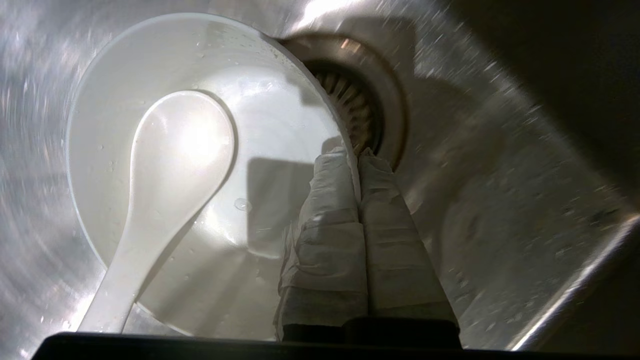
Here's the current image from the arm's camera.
Query: If you measured straight from the spot at <377, 146> to the spot at <600, 215> with a ruler, what would you get in inches?
Result: About 7 inches, straight-line.
Query: how far away is the drain strainer near <357, 108> from the camera in this shot
Answer in inches.
Result: The depth is 10 inches.
Query: distance camera the spot at <597, 241>
Answer in inches.
Result: 10 inches.
